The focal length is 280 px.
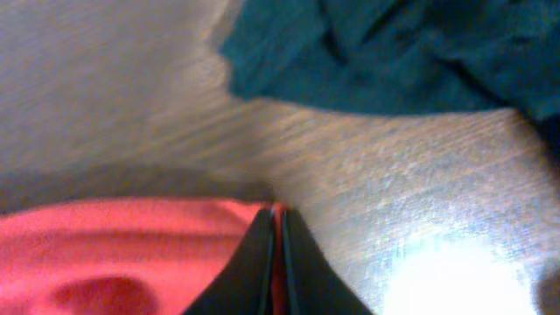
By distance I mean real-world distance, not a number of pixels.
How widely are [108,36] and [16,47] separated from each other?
40mm

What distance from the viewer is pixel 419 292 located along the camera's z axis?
99 mm

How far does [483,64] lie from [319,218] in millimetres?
74

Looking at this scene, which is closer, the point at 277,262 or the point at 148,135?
the point at 277,262

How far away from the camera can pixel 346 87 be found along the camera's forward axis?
10.2 cm

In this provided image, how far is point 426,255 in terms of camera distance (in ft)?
0.33

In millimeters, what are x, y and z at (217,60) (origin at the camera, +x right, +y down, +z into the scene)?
(-23, -37, 110)

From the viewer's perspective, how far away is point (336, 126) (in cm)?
10.5

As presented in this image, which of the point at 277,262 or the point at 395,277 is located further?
the point at 395,277

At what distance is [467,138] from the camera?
101 mm

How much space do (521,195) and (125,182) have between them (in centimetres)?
14.4

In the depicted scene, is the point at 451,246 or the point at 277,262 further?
the point at 451,246

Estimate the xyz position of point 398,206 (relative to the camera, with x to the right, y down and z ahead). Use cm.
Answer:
(4.3, 1.8, 10.1)

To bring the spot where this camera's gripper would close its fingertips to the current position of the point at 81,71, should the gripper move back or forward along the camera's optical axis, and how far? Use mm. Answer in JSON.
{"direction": "forward", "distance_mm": 18}

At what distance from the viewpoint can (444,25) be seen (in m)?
0.09

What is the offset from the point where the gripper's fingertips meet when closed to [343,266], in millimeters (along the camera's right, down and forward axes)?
(24, 4, 6)

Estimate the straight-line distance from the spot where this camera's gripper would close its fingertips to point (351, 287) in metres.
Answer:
0.03

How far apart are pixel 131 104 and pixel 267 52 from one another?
5.7 centimetres

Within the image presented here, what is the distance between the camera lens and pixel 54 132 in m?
0.11

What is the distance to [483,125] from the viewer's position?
101mm

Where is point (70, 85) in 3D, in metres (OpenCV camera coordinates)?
(-0.083, -0.029, 0.113)

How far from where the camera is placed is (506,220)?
0.321 feet

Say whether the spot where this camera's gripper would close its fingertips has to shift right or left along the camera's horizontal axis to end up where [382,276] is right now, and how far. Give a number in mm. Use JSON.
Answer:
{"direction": "right", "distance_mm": 38}

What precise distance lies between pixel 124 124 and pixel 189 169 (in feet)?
0.10
